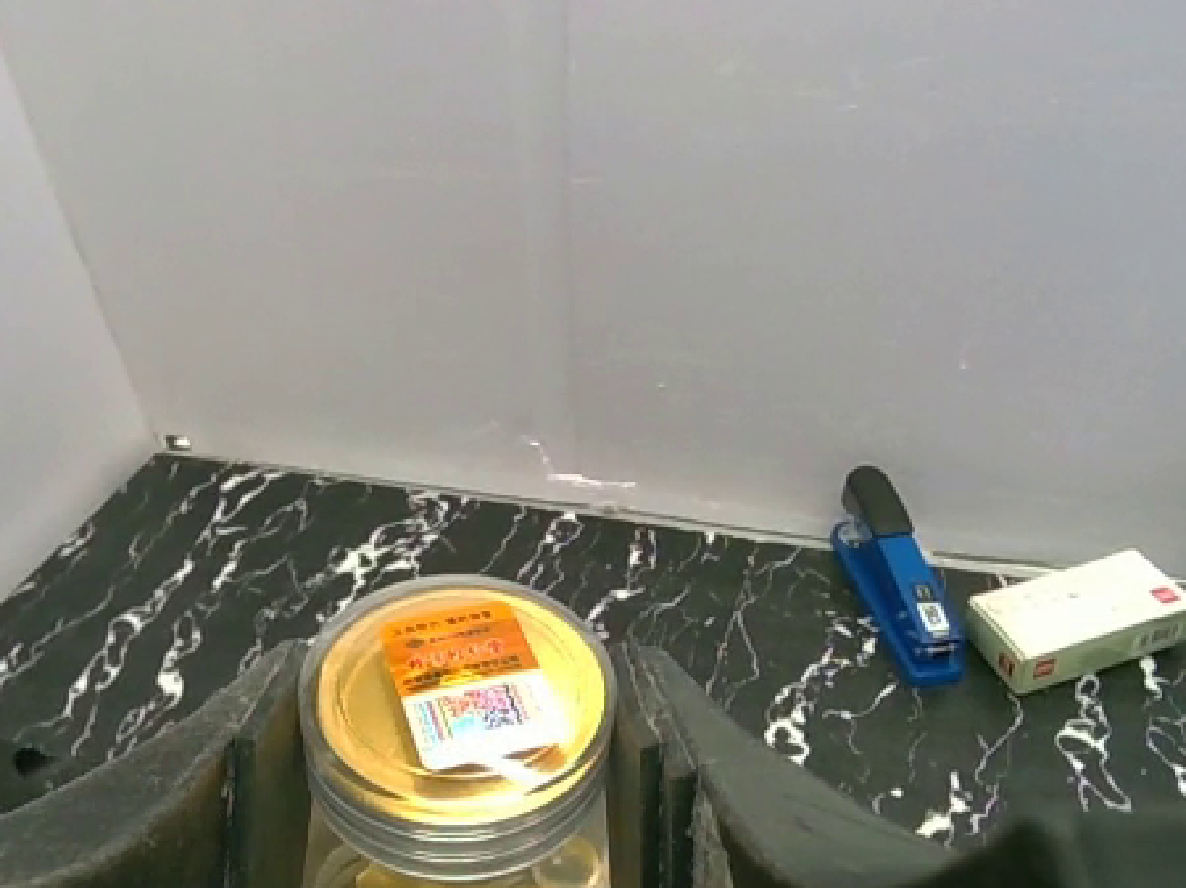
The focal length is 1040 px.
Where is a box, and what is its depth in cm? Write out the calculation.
Pixel: (1097, 615)
Endpoints: (978, 650), (1185, 590)
Span in pixels = sqrt((1185 - 978)**2 + (650 - 590)**2) = 216 px
Real span ~ 12.1 cm
Distance = focal length * real span / span in pixels = 1040 * 12.1 / 216 = 58.3 cm
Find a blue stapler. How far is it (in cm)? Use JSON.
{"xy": [894, 578], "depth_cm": 62.2}
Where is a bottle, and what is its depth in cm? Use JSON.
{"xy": [454, 694], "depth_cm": 12.8}
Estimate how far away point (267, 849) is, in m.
0.111
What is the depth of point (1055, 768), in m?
0.555
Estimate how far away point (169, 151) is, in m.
0.737
